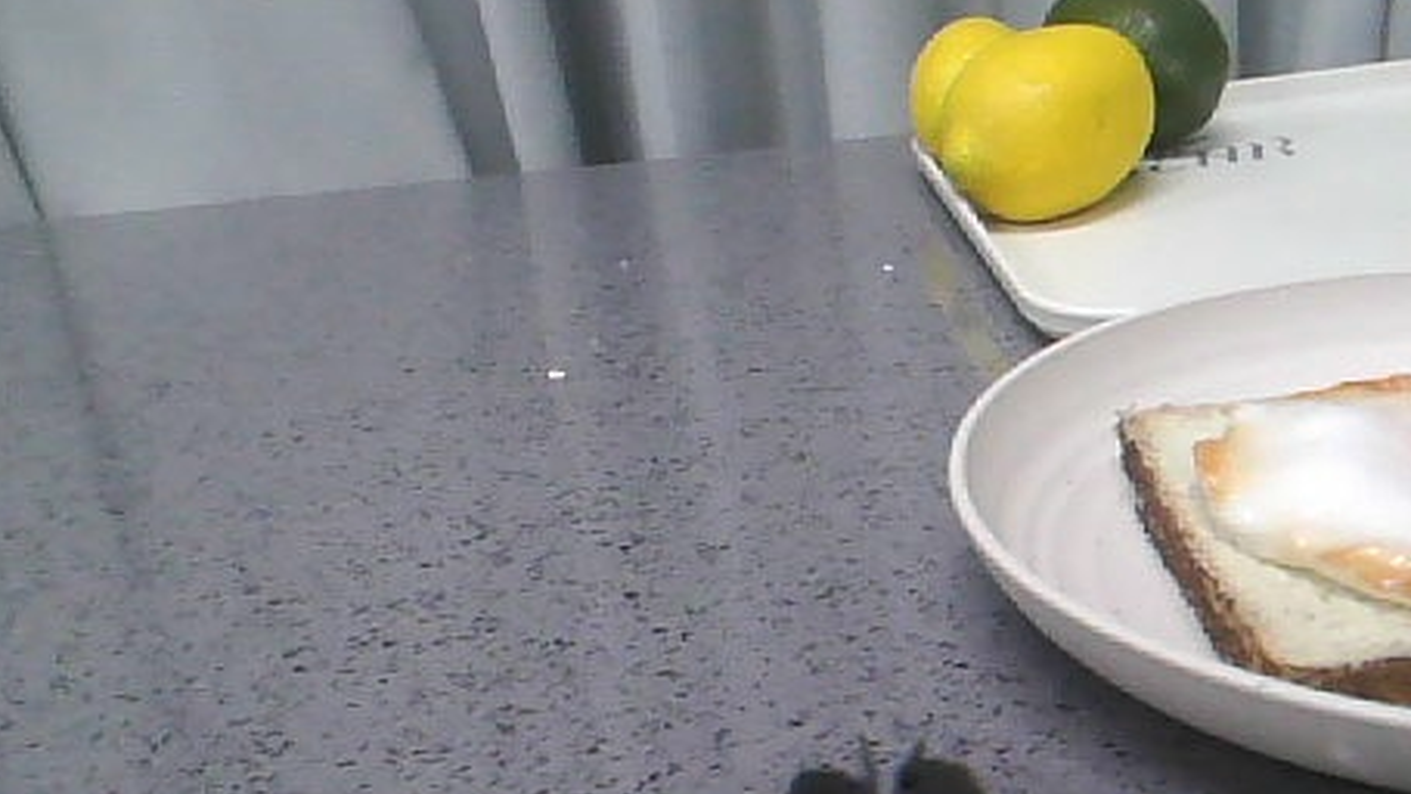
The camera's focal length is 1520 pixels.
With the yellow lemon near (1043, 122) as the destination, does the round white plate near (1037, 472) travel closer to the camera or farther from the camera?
Farther
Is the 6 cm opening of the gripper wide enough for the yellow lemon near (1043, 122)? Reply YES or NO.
NO
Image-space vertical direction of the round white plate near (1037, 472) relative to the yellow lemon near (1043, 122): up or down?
Down
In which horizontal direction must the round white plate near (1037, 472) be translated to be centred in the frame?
Left
